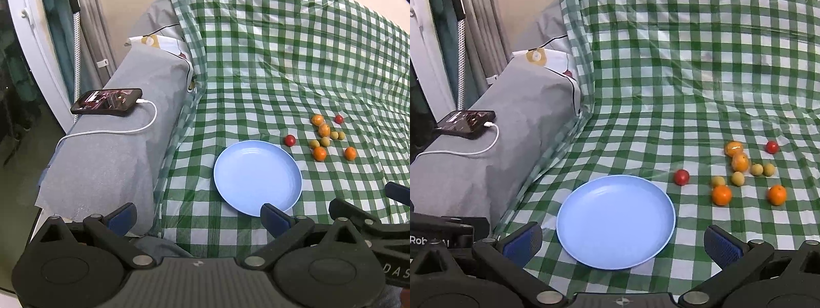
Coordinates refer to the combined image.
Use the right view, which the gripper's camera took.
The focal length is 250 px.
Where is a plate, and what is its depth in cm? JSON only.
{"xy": [615, 257], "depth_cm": 36.4}
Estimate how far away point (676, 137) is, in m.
0.587
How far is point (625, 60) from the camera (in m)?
0.674
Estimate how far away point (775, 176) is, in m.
0.452
